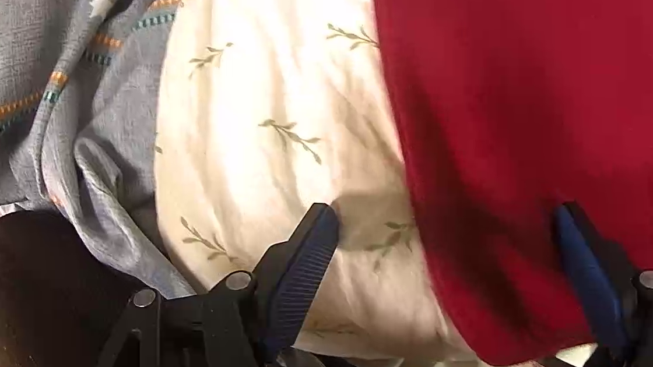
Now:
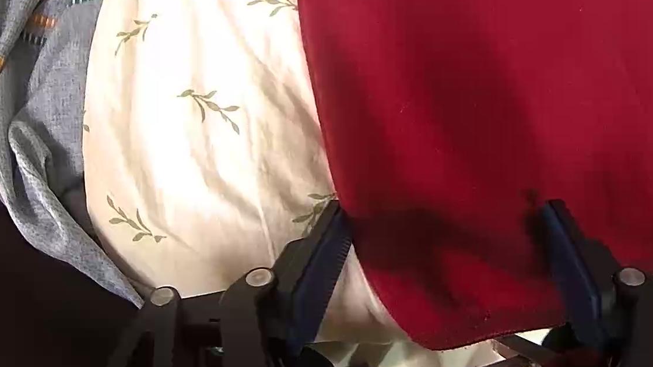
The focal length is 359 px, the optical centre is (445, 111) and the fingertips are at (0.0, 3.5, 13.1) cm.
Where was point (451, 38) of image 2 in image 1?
[521, 75]
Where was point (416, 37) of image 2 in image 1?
[489, 71]
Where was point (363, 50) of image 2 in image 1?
[441, 87]
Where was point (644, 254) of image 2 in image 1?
out of view
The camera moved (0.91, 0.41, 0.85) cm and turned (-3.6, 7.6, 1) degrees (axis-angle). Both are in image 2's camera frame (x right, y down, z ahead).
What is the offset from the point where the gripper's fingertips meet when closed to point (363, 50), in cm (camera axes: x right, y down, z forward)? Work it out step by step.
In image 1: (441, 87)
Lens distortion: too large to triangulate
Depth: about 11.7 cm
Right of the camera: about -2.8 cm
Down from the camera: about -2.1 cm
Offset = (right, down, depth) - fingertips = (-2.8, -2.1, 11.7) - (0.0, 3.5, 13.1) = (-2.8, -5.6, -1.4) cm
Would closing now pinch that exact spot? no
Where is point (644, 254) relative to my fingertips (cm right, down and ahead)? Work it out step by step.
In image 1: out of view, so can't triangulate
Depth: about 13.6 cm
Right of the camera: about 9.0 cm
Down from the camera: about 6.5 cm
Offset = (right, down, depth) - fingertips = (9.0, 6.5, 13.6) - (0.0, 3.5, 13.1) = (9.0, 3.0, 0.5) cm
Would closing now pinch that exact spot? no
